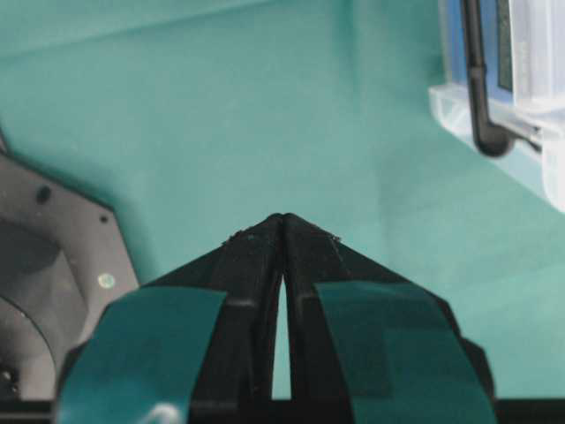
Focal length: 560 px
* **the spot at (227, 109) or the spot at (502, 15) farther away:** the spot at (227, 109)
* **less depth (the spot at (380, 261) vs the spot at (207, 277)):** the spot at (207, 277)
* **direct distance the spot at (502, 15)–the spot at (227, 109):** 179 millimetres
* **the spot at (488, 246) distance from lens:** 449 millimetres
